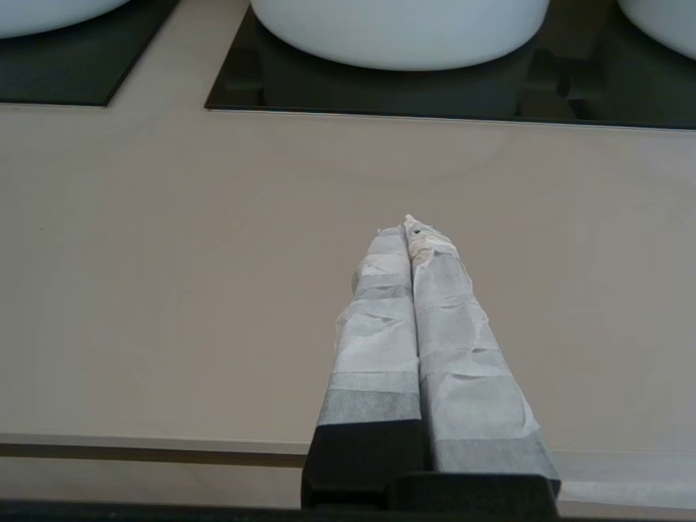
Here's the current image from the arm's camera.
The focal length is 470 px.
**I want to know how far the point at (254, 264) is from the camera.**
289 millimeters

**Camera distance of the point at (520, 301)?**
267 millimeters

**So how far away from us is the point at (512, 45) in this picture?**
413 millimeters

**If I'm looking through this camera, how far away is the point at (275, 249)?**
297 millimeters

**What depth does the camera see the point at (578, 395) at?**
231 millimeters

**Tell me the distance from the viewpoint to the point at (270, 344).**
256 millimeters

